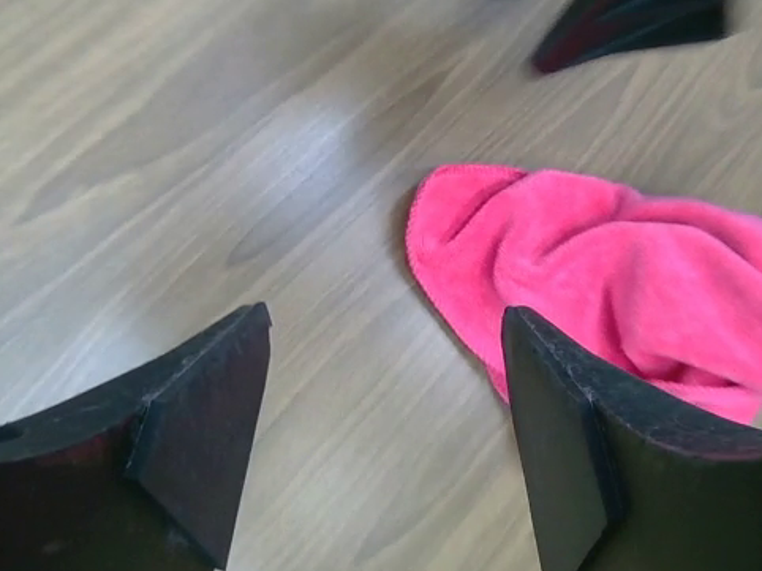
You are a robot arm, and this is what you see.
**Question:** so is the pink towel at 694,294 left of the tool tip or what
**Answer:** No.

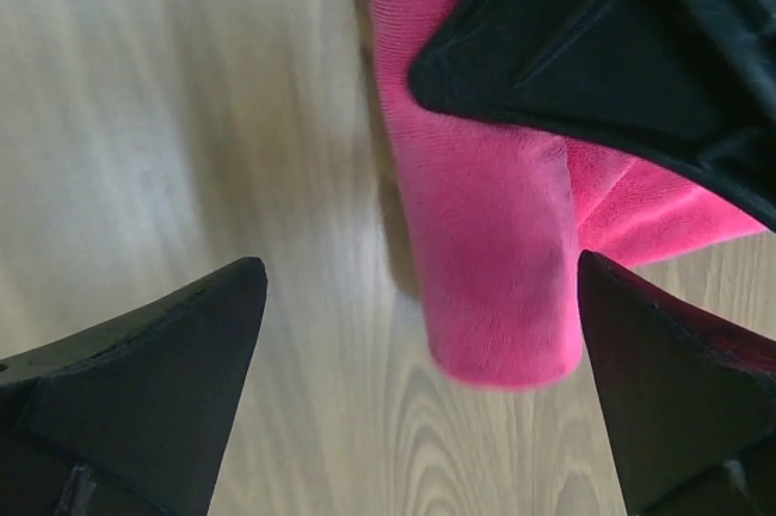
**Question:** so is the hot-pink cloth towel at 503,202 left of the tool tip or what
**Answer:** No.

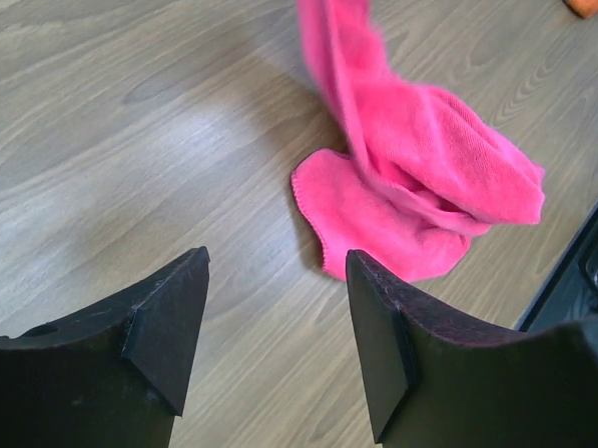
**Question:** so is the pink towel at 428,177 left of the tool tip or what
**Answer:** No.

